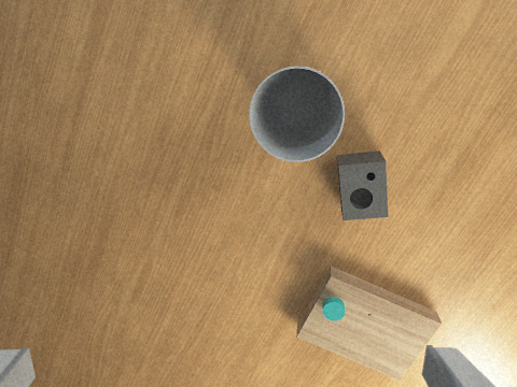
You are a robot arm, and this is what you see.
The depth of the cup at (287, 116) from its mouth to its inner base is 9.6 centimetres.
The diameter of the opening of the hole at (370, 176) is 1.0 centimetres.
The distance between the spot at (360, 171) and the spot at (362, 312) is 19.9 centimetres.
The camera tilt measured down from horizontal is 68 degrees.
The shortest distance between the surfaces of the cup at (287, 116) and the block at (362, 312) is 17.7 centimetres.
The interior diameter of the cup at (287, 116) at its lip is 8.5 centimetres.
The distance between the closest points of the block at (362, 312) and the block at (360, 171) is 8.6 centimetres.
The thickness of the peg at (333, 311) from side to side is 2.8 centimetres.
